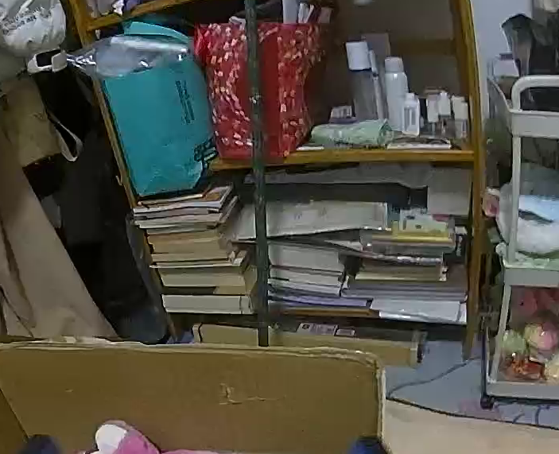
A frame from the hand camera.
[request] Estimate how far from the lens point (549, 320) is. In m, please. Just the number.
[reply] 0.861
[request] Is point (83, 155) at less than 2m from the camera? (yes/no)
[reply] Yes.
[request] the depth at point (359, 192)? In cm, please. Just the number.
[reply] 94.6
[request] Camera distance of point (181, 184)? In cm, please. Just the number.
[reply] 91.5
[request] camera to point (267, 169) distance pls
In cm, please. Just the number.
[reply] 94.4
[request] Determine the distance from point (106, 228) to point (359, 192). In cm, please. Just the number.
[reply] 57.4
